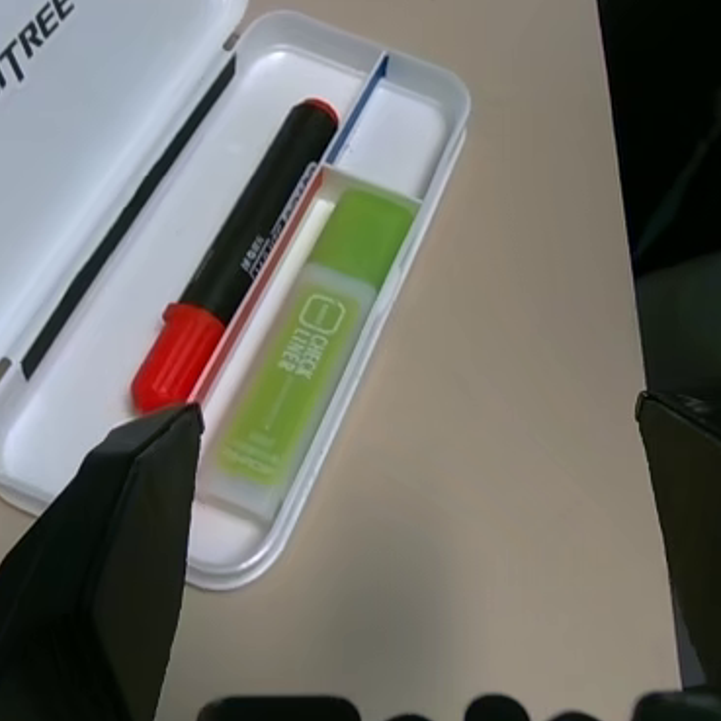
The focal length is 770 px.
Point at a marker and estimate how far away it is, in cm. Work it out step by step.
Position in the image: (194, 321)
Endpoints: (211, 245), (259, 272)
Apparent span = sqrt((259 - 211)**2 + (272 - 245)**2) = 55 px
Physical span ~ 1.7 cm
Distance = focal length * physical span / apparent span = 770 * 1.7 / 55 = 23.8 cm
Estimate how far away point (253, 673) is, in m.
0.194
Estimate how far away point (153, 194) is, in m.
0.253
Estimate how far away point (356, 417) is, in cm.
23.2
